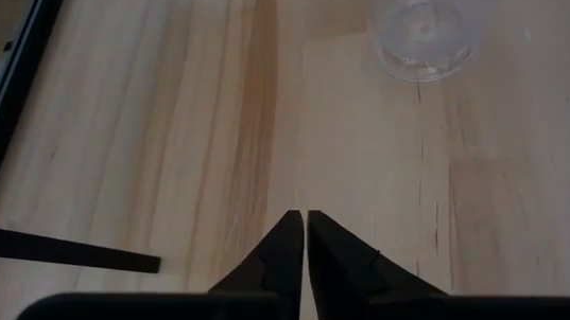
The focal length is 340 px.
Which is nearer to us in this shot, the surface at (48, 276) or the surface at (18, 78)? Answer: the surface at (48, 276)
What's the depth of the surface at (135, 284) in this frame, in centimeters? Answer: 23.0 cm
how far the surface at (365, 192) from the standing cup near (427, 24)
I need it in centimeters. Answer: 12.5 cm
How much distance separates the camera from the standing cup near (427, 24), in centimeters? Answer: 23.7 cm
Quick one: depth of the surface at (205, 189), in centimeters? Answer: 24.1 cm
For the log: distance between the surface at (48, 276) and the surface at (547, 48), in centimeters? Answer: 37.4 cm
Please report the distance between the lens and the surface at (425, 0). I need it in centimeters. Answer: 24.5 cm
